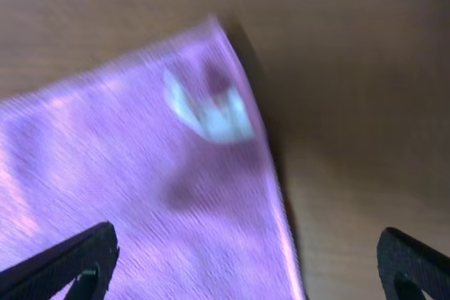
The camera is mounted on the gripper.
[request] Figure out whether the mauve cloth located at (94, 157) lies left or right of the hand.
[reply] Pretty sure it's left.
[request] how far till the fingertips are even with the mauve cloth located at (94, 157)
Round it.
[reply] Looks like 0.05 m.
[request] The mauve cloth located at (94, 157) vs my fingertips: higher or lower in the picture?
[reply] In the picture, the mauve cloth located at (94, 157) appears higher than the fingertips.
